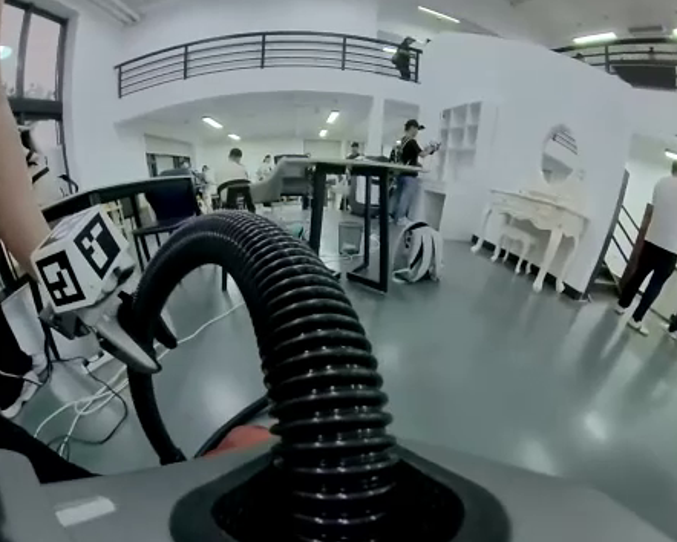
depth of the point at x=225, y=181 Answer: 309.8 centimetres.
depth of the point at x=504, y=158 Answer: 241.5 centimetres.
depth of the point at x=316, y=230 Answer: 129.4 centimetres.
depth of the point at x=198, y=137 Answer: 498.5 centimetres.
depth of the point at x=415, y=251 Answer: 158.9 centimetres.
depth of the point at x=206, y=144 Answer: 511.5 centimetres.
